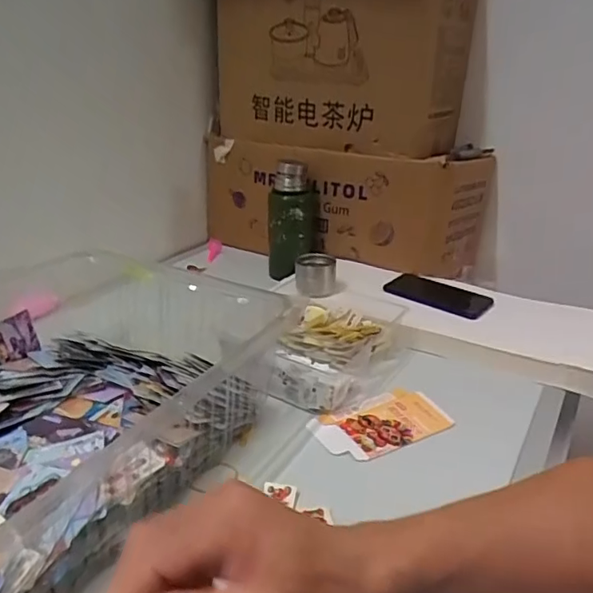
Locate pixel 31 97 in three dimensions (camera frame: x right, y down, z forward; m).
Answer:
(-0.577, -0.434, 1.174)

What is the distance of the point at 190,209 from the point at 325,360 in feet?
2.22

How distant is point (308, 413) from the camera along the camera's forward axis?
0.62 m

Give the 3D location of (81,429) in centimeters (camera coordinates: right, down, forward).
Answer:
(-19.3, 11.9, 48.3)

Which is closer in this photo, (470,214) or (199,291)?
(199,291)

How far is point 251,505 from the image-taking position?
0.848 feet

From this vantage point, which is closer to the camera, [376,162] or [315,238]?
[376,162]

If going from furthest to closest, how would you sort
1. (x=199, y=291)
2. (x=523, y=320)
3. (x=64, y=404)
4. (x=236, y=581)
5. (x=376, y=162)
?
(x=376, y=162) > (x=523, y=320) > (x=199, y=291) > (x=64, y=404) > (x=236, y=581)

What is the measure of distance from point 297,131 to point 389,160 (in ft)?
0.76

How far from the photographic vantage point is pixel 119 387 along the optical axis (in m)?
0.56

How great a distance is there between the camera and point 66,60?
1.10 m

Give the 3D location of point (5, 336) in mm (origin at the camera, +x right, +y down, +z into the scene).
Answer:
(-342, 47, 634)

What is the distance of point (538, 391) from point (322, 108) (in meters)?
0.65

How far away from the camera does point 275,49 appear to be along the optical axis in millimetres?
942

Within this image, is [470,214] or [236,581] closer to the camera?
[236,581]

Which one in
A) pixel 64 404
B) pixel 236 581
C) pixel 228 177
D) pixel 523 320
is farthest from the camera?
pixel 228 177

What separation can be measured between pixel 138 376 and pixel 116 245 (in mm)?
882

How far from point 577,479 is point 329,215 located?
0.76 m

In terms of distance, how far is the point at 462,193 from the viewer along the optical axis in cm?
102.5

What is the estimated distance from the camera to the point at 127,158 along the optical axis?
1248 millimetres

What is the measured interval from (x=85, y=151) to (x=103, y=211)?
0.15 meters

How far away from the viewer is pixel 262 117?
3.577 feet

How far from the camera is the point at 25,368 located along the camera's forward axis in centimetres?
60.1
